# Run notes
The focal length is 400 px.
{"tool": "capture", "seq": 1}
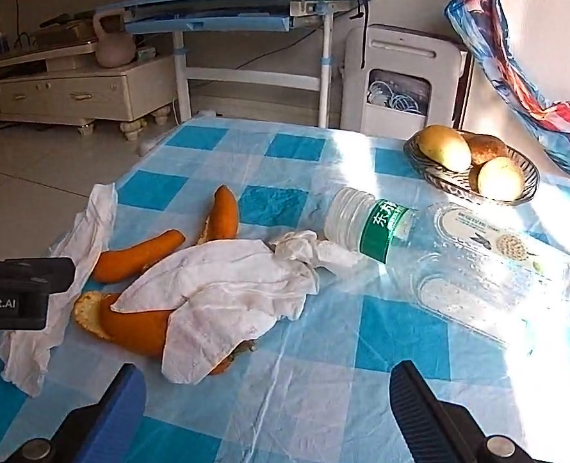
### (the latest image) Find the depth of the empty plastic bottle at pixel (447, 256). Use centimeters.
Approx. 20.3 centimeters

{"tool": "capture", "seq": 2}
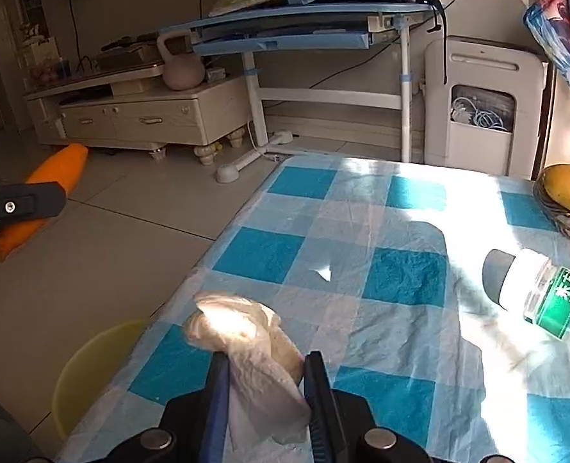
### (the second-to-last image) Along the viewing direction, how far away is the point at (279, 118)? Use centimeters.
Approx. 158.4 centimeters

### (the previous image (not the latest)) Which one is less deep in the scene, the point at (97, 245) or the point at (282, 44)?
The point at (97, 245)

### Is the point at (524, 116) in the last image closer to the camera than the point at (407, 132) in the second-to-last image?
Yep

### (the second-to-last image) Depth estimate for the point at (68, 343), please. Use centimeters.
Approx. 19.8 centimeters

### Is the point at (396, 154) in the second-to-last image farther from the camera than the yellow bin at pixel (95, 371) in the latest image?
Nope

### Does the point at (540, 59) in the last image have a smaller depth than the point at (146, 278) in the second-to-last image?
Nope

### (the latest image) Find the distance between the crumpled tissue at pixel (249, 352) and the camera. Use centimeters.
Approx. 11.7 centimeters

